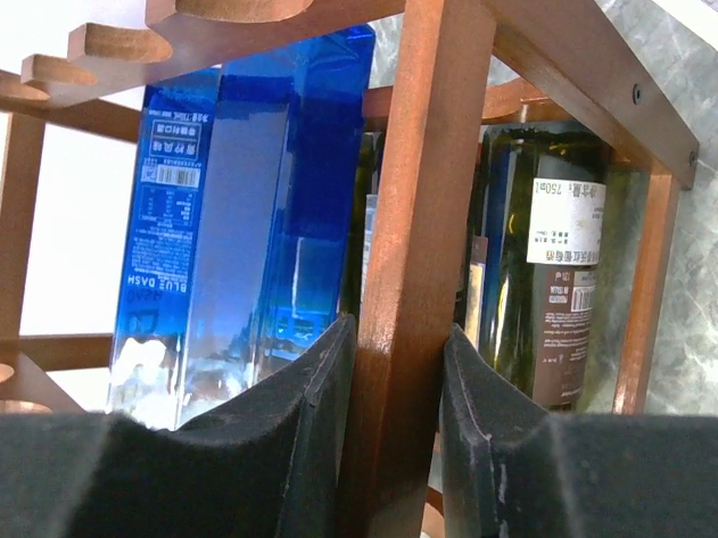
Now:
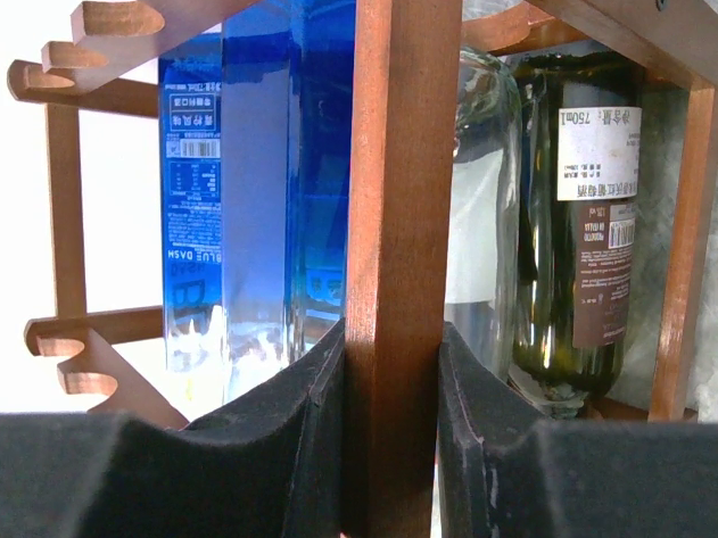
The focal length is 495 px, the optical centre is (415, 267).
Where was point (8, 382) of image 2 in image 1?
out of view
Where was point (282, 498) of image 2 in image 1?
on the gripper
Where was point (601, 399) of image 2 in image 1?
hidden
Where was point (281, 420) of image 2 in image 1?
on the gripper
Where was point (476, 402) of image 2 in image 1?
on the gripper
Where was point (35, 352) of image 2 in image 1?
out of view
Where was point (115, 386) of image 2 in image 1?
hidden
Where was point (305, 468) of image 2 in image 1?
on the gripper
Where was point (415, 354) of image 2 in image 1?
moved
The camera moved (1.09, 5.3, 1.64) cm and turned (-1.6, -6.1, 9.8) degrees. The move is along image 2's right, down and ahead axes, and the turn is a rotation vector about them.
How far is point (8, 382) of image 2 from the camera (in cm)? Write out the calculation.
In image 1: out of view, so can't triangulate
Depth by eye ≈ 64.8 cm
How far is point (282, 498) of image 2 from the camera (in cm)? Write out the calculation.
In image 1: it moves with the camera, so can't triangulate
Depth by eye ≈ 6.5 cm
